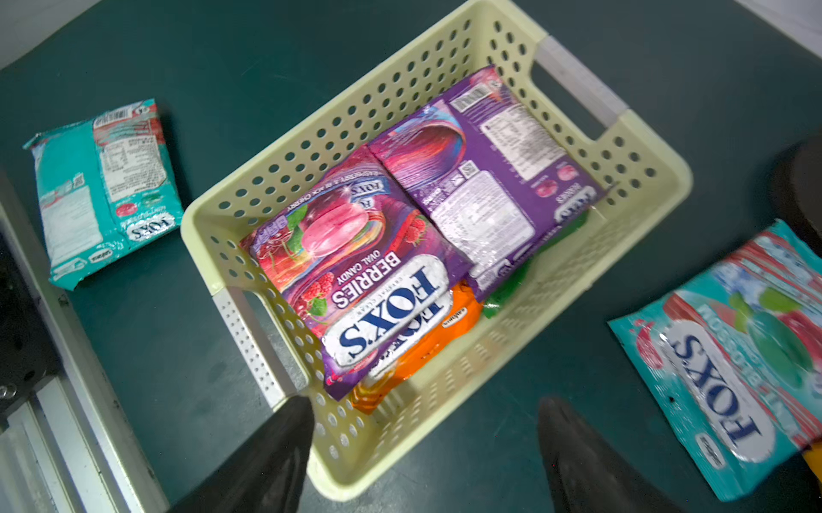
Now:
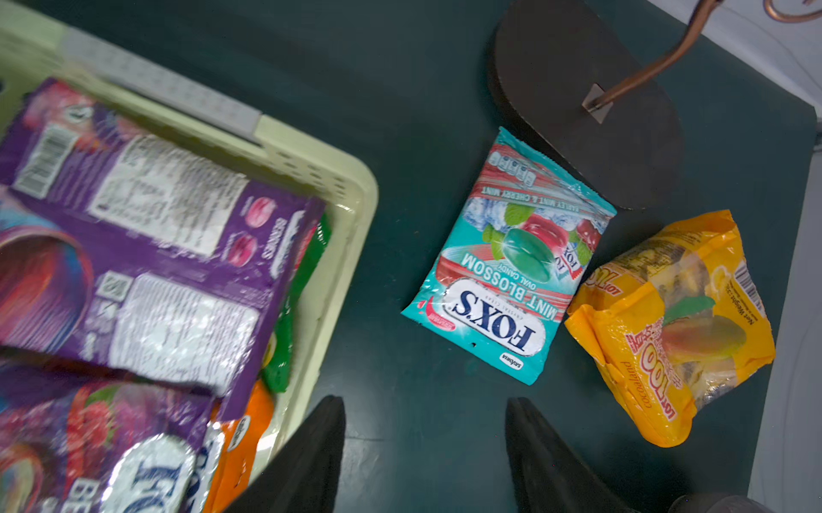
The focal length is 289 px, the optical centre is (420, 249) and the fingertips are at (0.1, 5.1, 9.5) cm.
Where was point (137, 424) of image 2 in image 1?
[432, 245]
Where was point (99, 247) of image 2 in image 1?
[473, 146]
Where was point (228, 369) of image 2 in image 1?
[491, 260]
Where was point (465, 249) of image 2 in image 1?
[704, 300]
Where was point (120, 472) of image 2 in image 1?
[412, 262]
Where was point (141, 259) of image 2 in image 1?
[490, 162]
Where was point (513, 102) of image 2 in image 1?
[802, 205]
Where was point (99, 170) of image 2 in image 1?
[494, 110]
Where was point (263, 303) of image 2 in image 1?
[540, 228]
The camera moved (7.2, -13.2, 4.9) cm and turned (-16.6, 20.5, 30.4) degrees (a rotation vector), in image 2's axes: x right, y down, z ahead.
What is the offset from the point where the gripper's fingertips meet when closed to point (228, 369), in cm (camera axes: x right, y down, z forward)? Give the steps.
In image 1: (491, 260)
Lens distortion: small
Corrected for the turn = (491, 260) rotated by (16.6, -20.5, -30.4) degrees = (364, 167)
Shift in y = 167 - 369 = -202 px
Pixels from centre = 167 - 249 = -82 px
Depth = (focal length * move down - pixels from centre * move ahead) / shift = (289 * (-13.2) - (-82) * 4.9) / (-202) = (-3814.8 - (-401.8)) / (-202) = -3413 / (-202) = 16.9 cm
Right of the camera ≈ -11.3 cm
Down from the camera ≈ 6.6 cm
From the fingertips = (right, down, depth) - fingertips = (-11.3, 6.6, 16.9) - (0.1, 5.1, 9.5) = (-11.4, 1.5, 7.4) cm
Between the fingers? no
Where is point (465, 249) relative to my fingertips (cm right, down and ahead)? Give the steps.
In image 1: (704, 300)
Lens distortion: small
Corrected for the turn = (704, 300) rotated by (16.6, -20.5, -30.4) degrees = (531, 116)
Shift in y = 116 - 249 = -133 px
Pixels from centre = 116 - 249 = -133 px
Depth = (focal length * move down - pixels from centre * move ahead) / shift = (289 * (-13.2) - (-133) * 4.9) / (-133) = (-3814.8 - (-651.7)) / (-133) = -3163.1 / (-133) = 23.8 cm
Right of the camera = (x - centre x) * depth / focal length = (465 - 420) * 23.8 / 289 = 3.7 cm
Down from the camera = (y - centre y) * depth / focal length = (249 - 249) * 23.8 / 289 = 0.0 cm
From the fingertips = (right, down, depth) - fingertips = (3.7, 0.0, 23.8) - (0.1, 5.1, 9.5) = (3.6, -5.1, 14.3) cm
Between the fingers? no
